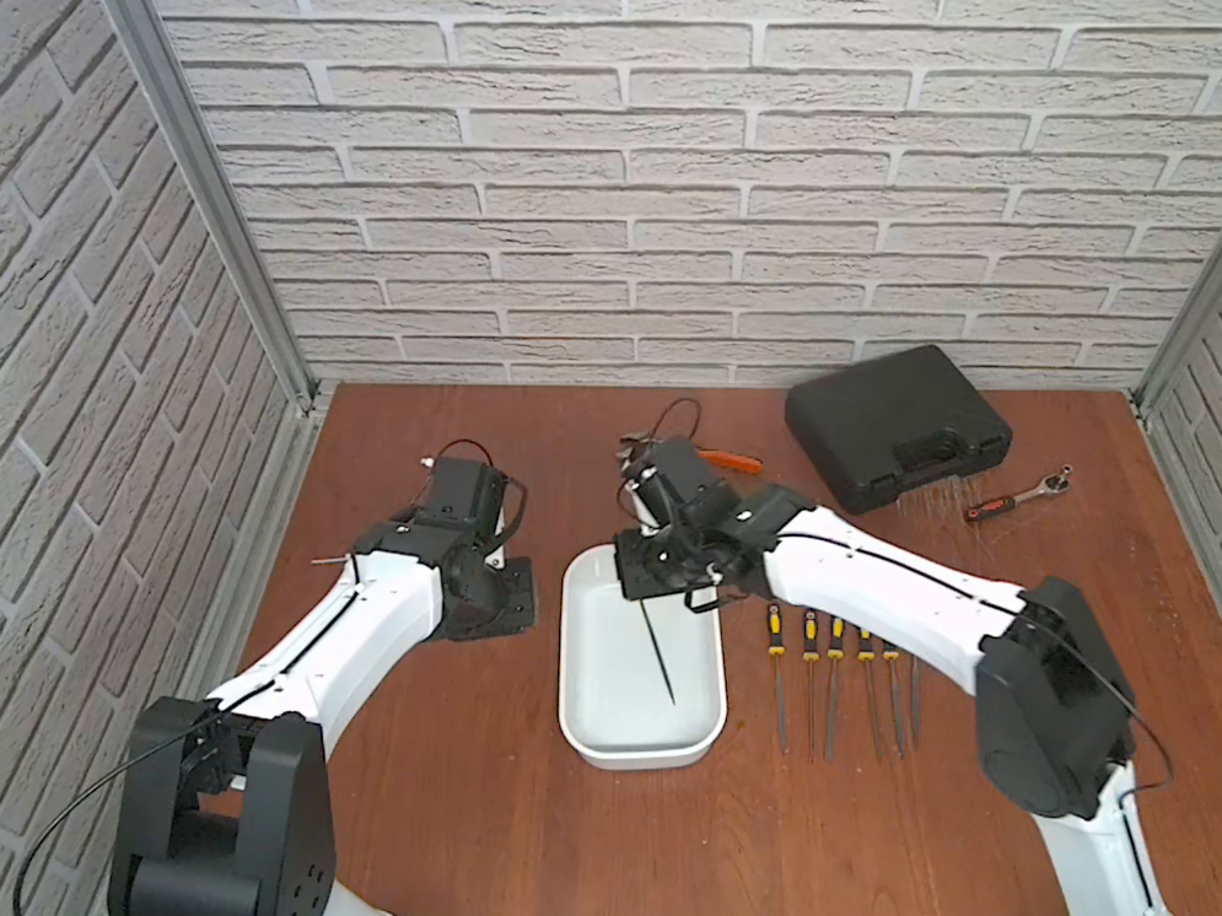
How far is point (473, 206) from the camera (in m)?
1.050
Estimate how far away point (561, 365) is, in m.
1.246
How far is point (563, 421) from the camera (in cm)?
121.1
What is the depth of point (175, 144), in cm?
95.3
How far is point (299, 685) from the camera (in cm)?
49.1
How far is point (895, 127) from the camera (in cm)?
97.6
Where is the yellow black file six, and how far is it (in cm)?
(811, 641), 98.3 cm
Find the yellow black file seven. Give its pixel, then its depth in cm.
(775, 620), 99.3 cm
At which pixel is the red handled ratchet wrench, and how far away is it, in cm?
(994, 507), 109.8 cm
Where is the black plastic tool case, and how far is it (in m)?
(877, 430), 1.127 m
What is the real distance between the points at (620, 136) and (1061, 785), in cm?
78.0
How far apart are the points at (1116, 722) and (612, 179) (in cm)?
77.0
